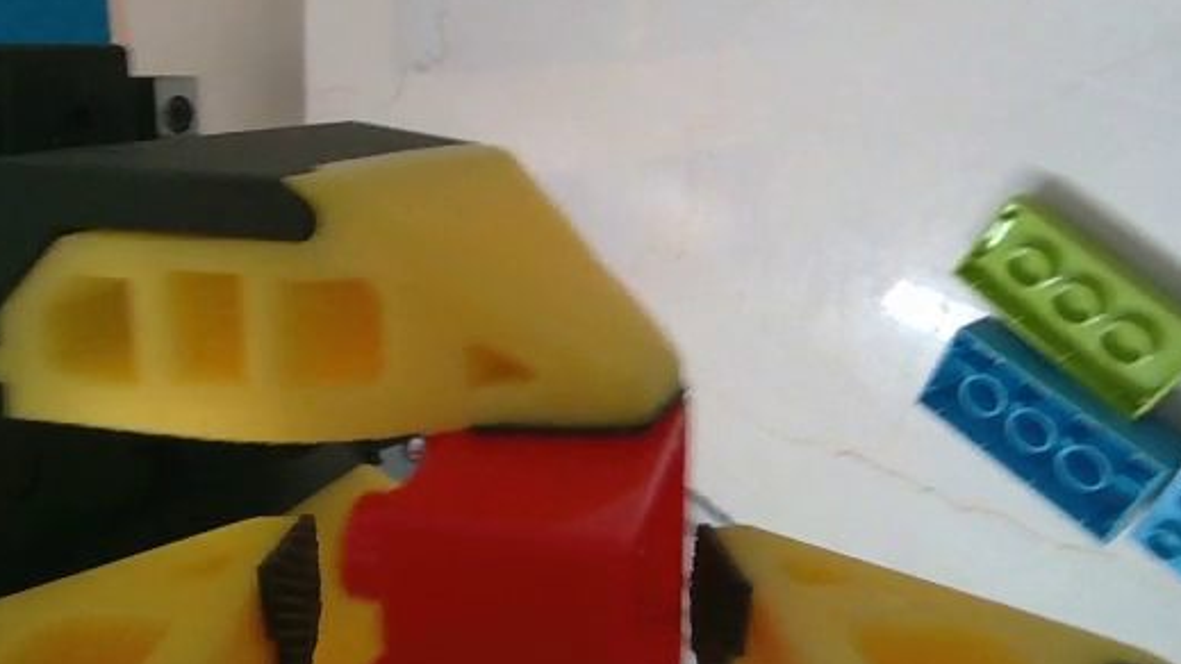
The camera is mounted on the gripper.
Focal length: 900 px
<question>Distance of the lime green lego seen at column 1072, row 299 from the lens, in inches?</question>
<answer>About 10.2 in.</answer>
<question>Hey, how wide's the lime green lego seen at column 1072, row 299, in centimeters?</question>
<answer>About 3.3 cm.</answer>
